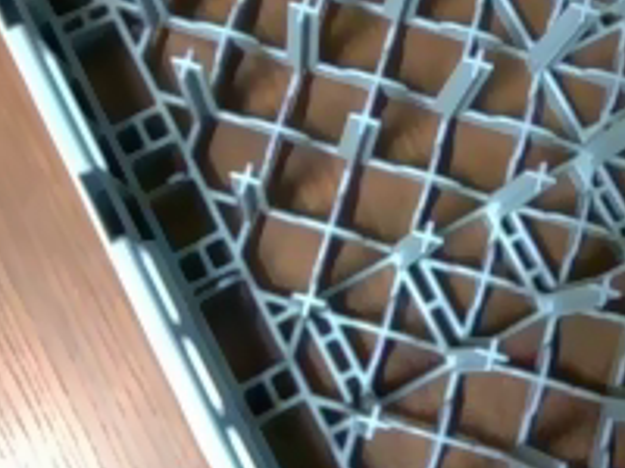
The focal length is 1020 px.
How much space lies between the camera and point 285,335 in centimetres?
48.7

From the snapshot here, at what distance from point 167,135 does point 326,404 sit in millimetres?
149

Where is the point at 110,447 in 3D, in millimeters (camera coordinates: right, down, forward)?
(-91, 96, 485)

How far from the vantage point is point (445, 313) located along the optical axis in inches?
19.15

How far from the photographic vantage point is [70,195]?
0.502m

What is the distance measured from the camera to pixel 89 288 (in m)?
0.495

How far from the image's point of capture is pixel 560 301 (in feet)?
1.592

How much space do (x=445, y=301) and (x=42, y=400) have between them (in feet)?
0.630

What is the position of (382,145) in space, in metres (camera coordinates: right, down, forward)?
(0.035, -0.045, 0.500)

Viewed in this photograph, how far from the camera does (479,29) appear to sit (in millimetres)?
505

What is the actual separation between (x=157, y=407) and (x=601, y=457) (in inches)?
8.19

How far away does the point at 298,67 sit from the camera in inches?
19.62

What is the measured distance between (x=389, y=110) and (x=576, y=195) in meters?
0.102

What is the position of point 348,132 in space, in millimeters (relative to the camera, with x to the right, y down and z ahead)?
(18, -51, 497)

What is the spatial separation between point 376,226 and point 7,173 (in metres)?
0.181

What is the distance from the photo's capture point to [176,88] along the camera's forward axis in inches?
19.77

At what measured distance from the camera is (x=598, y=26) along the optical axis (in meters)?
0.507
